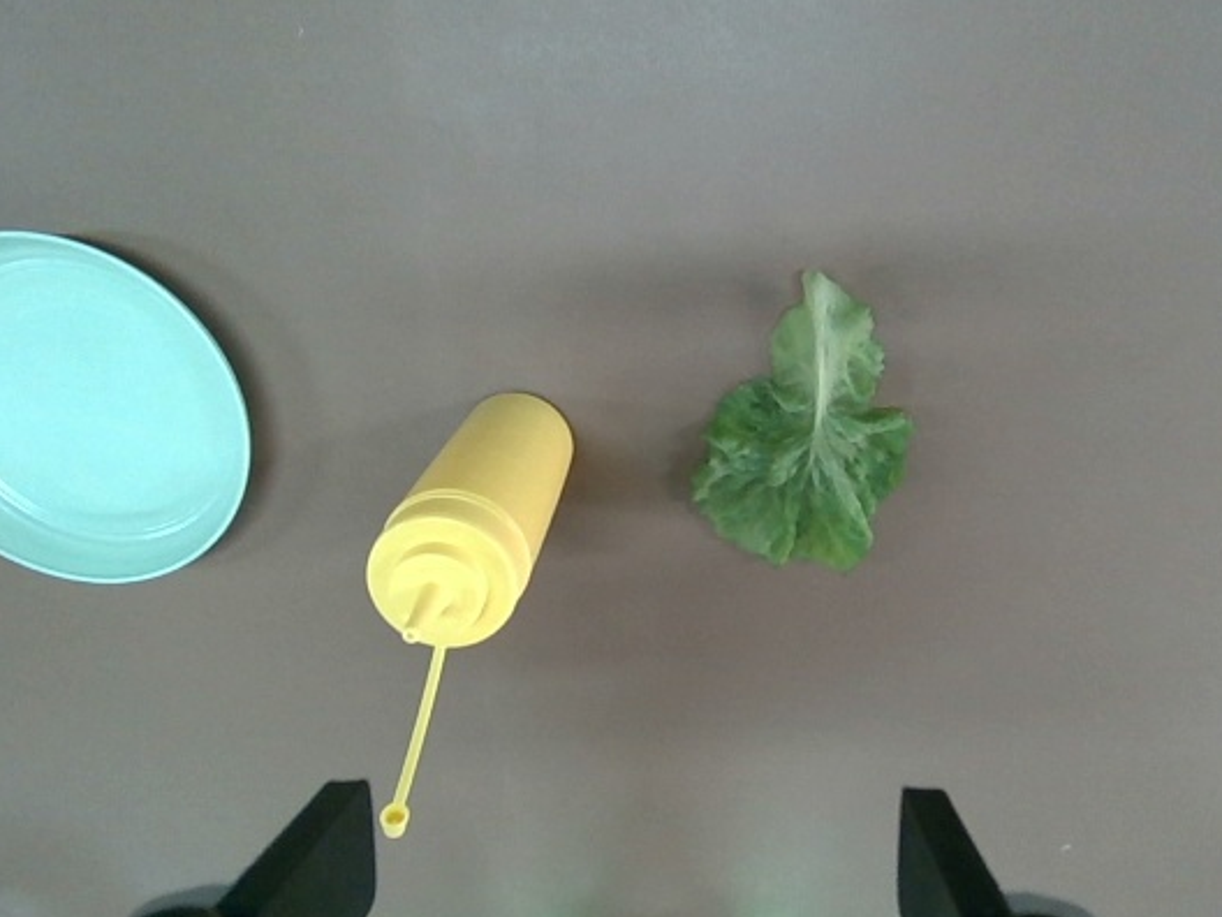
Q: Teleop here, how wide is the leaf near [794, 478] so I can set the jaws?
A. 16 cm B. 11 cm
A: B
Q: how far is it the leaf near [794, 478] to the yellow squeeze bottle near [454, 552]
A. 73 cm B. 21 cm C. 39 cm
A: B
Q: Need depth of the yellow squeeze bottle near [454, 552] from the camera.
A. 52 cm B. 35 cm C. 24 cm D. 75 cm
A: B
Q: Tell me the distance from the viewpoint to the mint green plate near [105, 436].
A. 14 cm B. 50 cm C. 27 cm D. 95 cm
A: B
